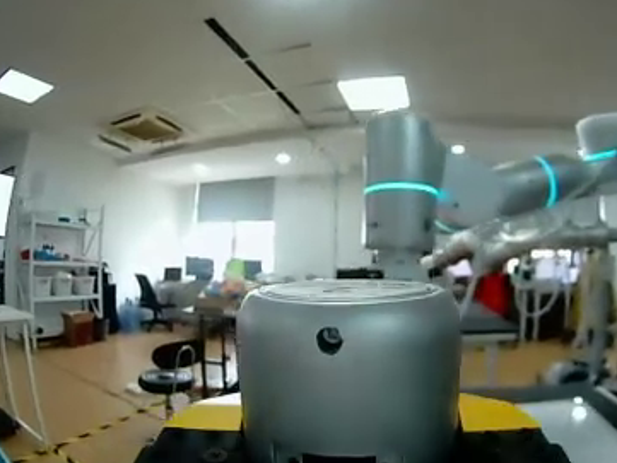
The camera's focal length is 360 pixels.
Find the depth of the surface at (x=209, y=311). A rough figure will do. From the viewpoint of this photo, the surface at (x=209, y=311) is 210 centimetres away.
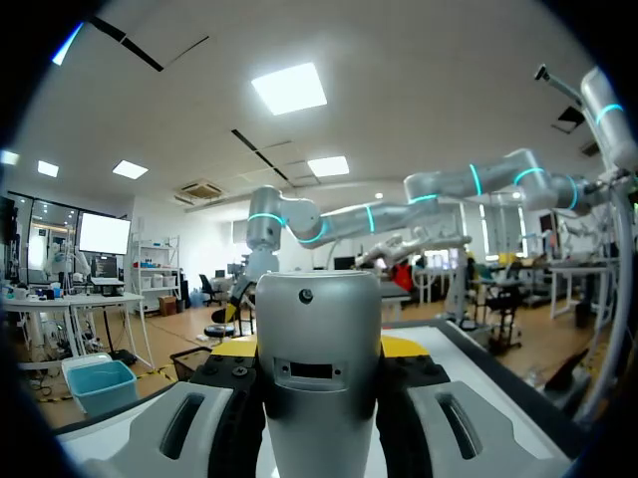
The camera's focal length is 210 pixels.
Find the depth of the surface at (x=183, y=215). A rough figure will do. From the viewpoint of this photo, the surface at (x=183, y=215) is 448 centimetres away.
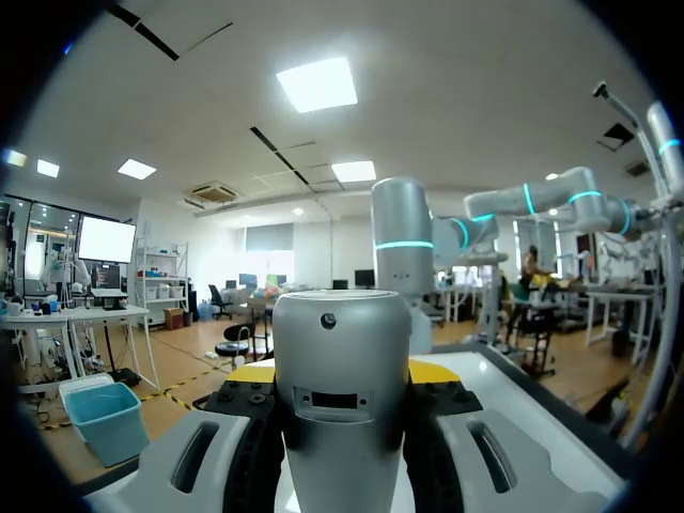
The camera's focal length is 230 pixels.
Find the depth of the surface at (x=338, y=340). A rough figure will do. From the viewpoint of this photo, the surface at (x=338, y=340) is 7 centimetres away.
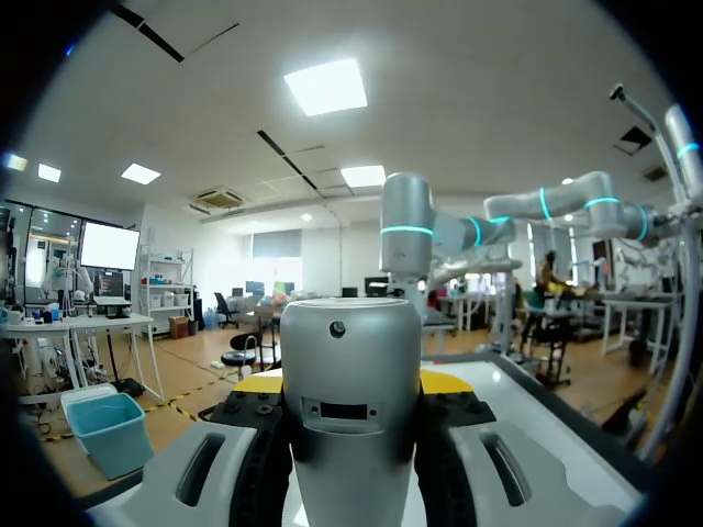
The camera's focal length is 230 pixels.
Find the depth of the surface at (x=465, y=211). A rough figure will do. From the viewpoint of this photo, the surface at (x=465, y=211) is 422 centimetres away.
